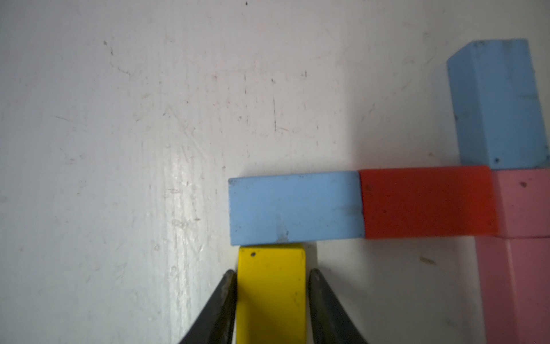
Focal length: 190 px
gripper axis vs the light blue block at column 294, row 208: inside 5 centimeters?
Yes.
How far back from the lens is the yellow block at column 271, row 292 in cm?
8.4
Based on this wrist cam shot, is the red block at column 428, row 202 left of where the TCP is now?
No.
How far past the fingertips, in the pointing direction, is the red block at column 428, row 202 in cm?
1.1
Along the approach direction, how far must the gripper still advance to reach the light blue block at column 294, row 208 in cm?
1.0
